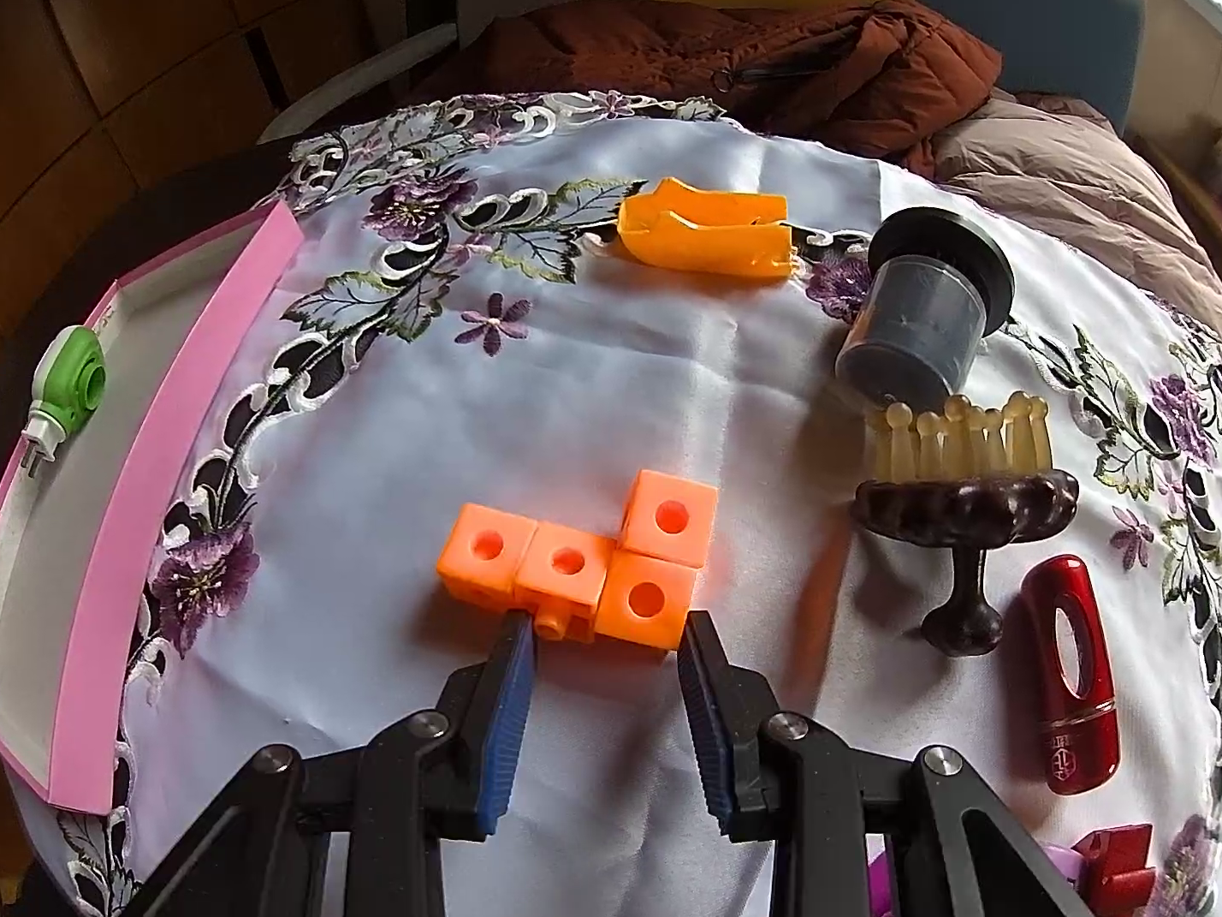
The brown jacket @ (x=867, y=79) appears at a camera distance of 34 cm.
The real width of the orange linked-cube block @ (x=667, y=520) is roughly 2 cm.
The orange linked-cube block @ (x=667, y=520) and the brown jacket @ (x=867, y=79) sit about 51 cm from each other.
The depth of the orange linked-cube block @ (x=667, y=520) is 12 cm.
